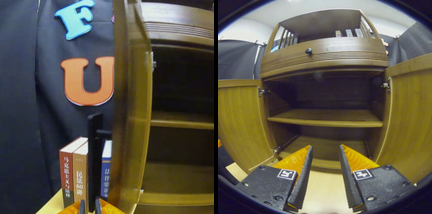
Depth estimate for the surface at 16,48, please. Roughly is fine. 666 mm
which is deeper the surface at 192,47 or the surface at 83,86 The surface at 83,86
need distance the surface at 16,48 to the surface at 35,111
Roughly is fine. 389 mm
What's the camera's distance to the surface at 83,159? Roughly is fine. 396 mm
